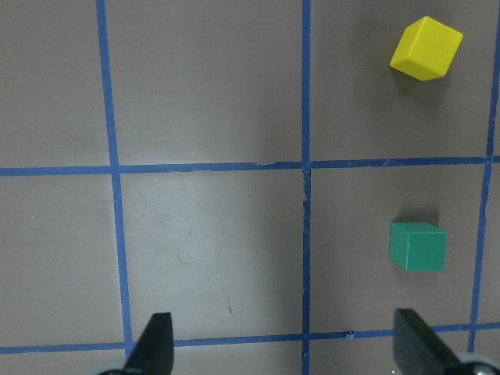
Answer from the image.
> Looking at the picture, what's the actual width of the yellow block at column 426, row 48?
A) 10.0 centimetres B) 15.2 centimetres C) 23.3 centimetres D) 6.5 centimetres
D
> How long would a straight line from the green block at column 418, row 246 to the yellow block at column 426, row 48 be?
A) 22.9 centimetres B) 15.8 centimetres C) 33.2 centimetres
A
> Find the distance between the green block at column 418, row 246 and the camera.
A) 81.6 centimetres B) 43.8 centimetres
B
